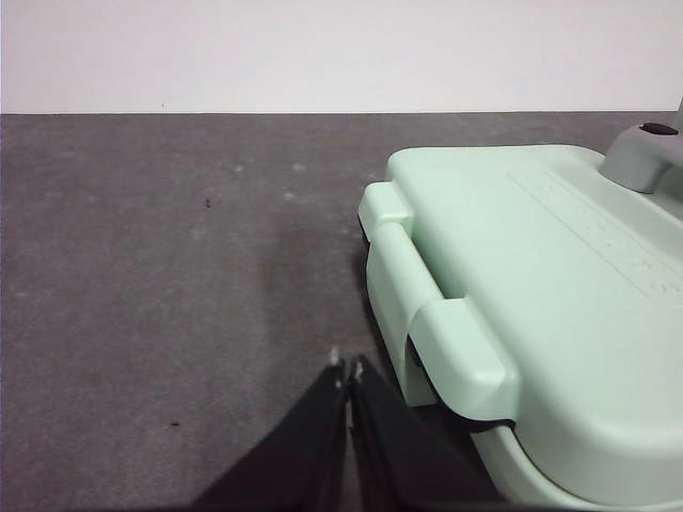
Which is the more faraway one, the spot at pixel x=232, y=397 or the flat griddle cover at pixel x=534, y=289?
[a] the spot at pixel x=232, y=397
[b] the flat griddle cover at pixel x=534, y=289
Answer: [a] the spot at pixel x=232, y=397
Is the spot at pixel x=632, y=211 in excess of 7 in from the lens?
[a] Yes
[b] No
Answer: [a] Yes
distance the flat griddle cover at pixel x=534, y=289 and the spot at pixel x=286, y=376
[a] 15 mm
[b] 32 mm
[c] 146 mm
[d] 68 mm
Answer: [c] 146 mm
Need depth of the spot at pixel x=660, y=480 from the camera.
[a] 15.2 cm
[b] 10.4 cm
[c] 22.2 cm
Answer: [a] 15.2 cm
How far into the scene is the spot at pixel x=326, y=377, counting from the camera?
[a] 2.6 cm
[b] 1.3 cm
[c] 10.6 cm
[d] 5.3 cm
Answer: [c] 10.6 cm
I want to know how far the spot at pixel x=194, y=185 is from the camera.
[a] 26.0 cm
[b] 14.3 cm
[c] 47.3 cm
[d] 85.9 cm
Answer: [c] 47.3 cm
